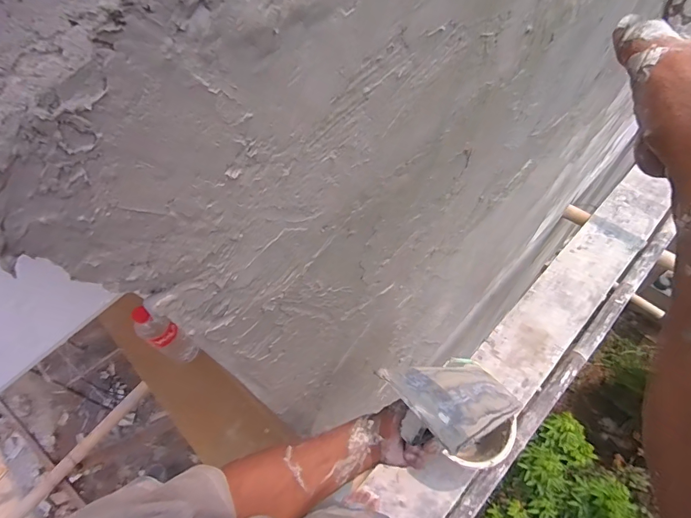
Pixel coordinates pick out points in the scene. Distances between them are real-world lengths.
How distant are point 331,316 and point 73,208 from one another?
0.298 meters

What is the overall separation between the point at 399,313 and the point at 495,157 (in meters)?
0.279

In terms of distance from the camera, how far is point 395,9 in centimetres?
21.5

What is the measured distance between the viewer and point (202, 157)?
183 millimetres

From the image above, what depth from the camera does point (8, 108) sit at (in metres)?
0.123

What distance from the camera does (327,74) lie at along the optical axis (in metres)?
0.208

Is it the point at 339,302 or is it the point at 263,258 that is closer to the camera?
the point at 263,258

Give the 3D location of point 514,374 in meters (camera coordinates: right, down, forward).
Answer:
(0.575, 0.391, 1.321)

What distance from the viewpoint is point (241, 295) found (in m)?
0.271

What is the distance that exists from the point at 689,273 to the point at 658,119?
0.084 metres

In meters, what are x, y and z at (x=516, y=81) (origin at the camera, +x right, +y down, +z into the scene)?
(0.173, -0.180, 0.395)

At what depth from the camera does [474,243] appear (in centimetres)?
76.7

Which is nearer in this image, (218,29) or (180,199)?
(218,29)

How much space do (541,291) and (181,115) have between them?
158.4 cm

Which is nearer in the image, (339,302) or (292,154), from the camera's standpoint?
(292,154)

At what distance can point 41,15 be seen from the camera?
0.116 m

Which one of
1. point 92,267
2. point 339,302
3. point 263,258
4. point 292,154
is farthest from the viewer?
point 339,302

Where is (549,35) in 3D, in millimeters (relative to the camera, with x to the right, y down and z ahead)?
(200, -220, 383)

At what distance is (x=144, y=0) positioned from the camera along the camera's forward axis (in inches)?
5.10

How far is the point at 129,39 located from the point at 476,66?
265 millimetres

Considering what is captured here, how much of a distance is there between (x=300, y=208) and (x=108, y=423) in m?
2.017

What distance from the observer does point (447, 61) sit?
0.278 metres

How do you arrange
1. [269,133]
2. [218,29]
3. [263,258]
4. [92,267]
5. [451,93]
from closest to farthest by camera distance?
[218,29] < [92,267] < [269,133] < [263,258] < [451,93]
